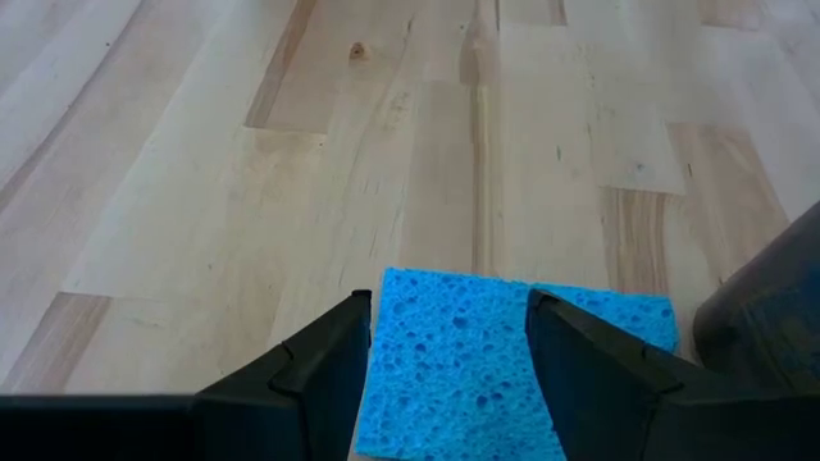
Prompt: How much space is there between your fingertips and the blue sponge seen at (447, 372) (centimeters)?
Response: 3.7 cm

